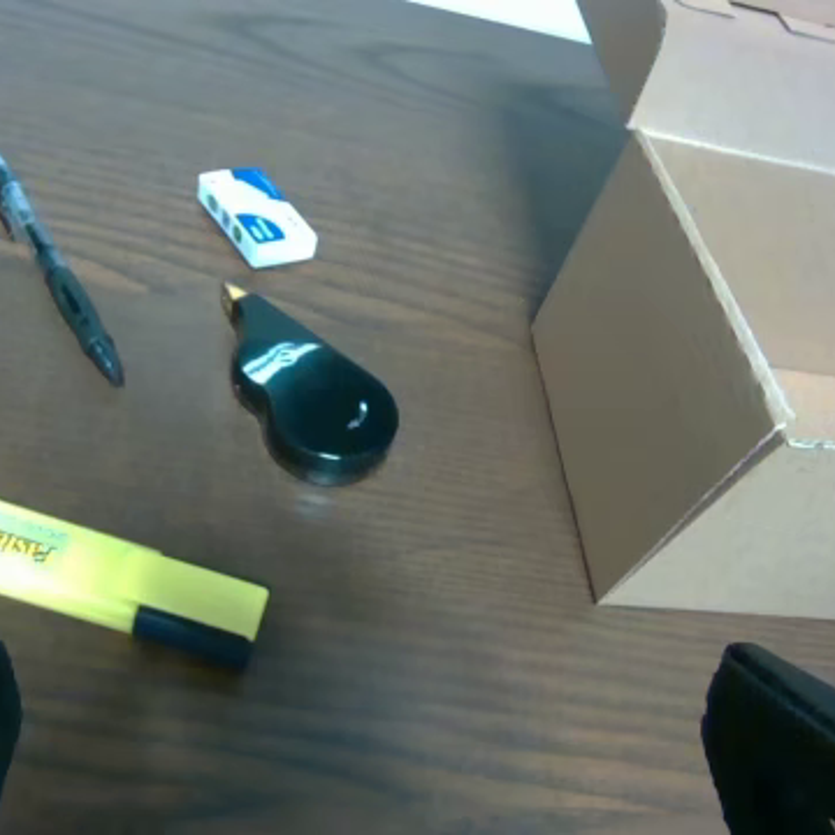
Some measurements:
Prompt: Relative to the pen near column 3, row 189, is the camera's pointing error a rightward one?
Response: yes

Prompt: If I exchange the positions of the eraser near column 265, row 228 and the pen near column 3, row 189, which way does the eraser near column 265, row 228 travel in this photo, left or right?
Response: left

